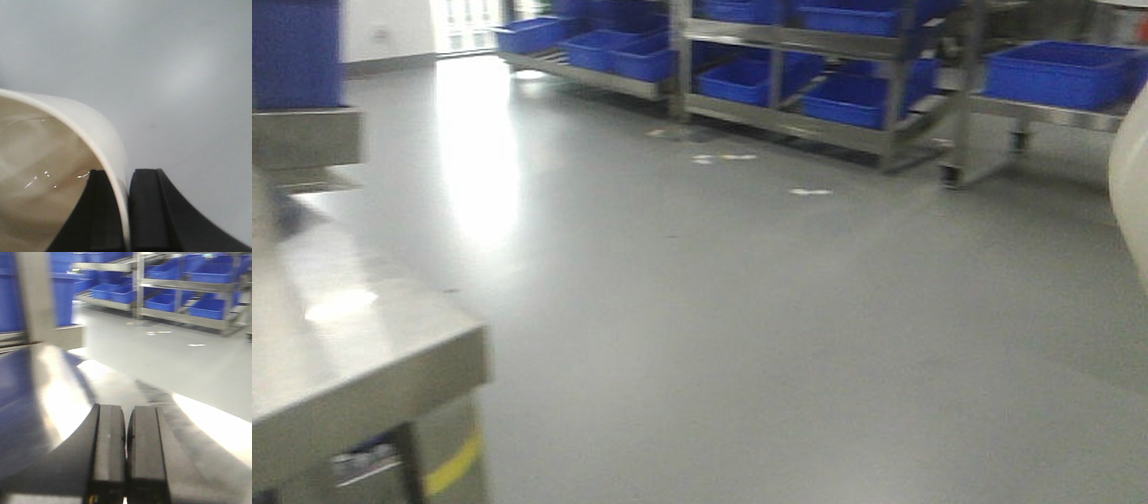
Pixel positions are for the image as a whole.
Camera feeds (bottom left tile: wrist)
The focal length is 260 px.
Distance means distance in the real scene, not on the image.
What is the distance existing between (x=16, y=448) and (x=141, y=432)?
0.26 m

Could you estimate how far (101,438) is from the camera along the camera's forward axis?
0.09 m

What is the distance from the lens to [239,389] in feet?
6.13

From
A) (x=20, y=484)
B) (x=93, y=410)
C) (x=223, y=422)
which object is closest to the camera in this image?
(x=20, y=484)

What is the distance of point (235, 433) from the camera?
34.2 centimetres

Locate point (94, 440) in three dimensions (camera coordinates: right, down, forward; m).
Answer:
(-0.011, 0.021, 0.090)

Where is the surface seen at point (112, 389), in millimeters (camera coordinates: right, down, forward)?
(-25, 20, 460)

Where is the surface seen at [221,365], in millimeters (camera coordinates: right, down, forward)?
(808, -106, 2221)

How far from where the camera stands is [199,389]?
74.32 inches

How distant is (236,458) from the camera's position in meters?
0.30

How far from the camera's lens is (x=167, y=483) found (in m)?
0.07

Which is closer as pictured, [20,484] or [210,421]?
[20,484]

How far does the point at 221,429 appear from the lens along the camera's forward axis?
0.35m

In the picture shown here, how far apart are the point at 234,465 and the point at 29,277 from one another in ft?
1.86

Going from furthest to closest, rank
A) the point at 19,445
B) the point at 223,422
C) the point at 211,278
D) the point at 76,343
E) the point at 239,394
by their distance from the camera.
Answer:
the point at 211,278 > the point at 239,394 > the point at 76,343 > the point at 223,422 > the point at 19,445

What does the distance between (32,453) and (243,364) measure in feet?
7.30

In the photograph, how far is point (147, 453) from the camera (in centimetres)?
8.4

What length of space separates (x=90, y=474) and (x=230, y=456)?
27.4 cm

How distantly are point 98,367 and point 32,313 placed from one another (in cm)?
23.1

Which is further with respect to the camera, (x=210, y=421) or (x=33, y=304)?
(x=33, y=304)

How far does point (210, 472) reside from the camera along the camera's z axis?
282mm

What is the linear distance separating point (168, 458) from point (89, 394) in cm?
37.0

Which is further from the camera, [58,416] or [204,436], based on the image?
[58,416]
